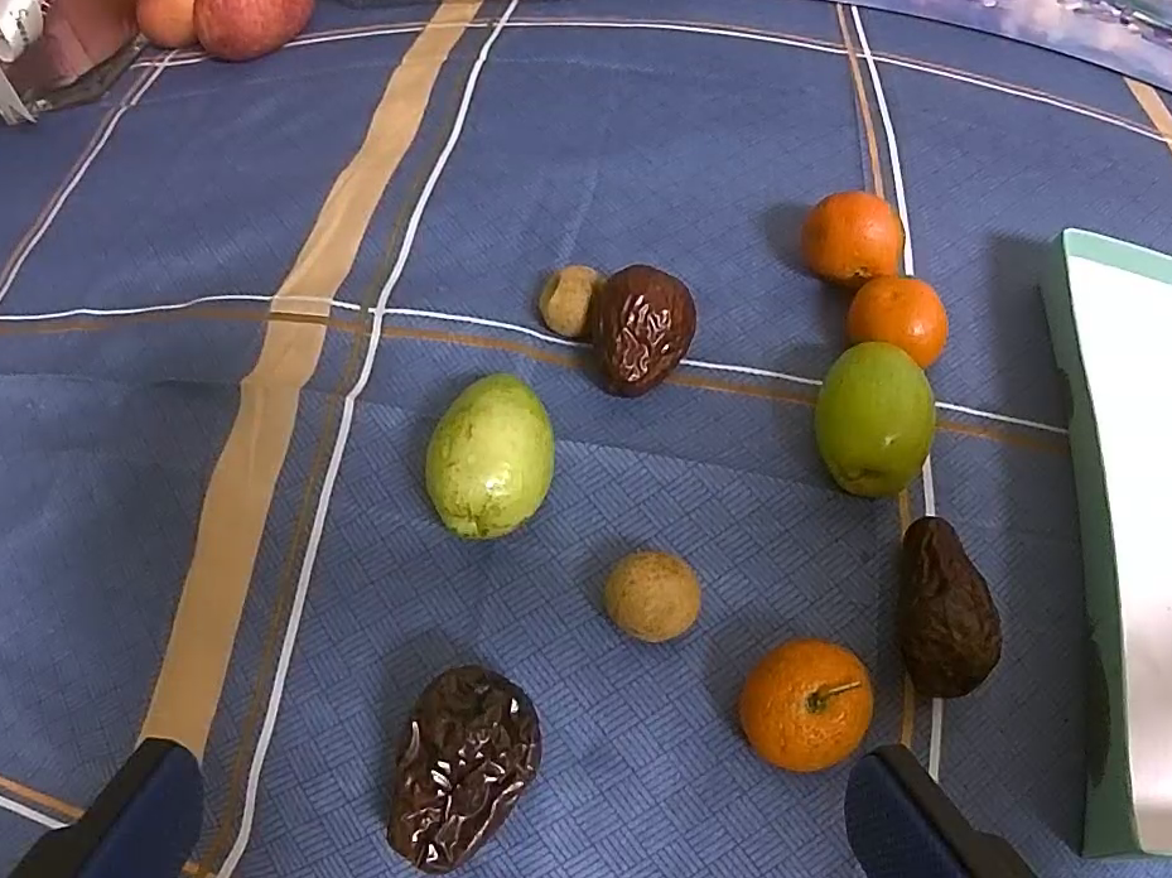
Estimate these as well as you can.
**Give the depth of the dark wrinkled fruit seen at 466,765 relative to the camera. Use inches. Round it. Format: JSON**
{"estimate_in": 7}

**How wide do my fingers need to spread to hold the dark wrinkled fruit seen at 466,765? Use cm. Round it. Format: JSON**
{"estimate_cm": 3}

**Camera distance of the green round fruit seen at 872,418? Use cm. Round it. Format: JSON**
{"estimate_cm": 21}

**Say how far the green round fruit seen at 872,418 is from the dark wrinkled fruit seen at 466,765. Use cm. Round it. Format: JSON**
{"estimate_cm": 15}

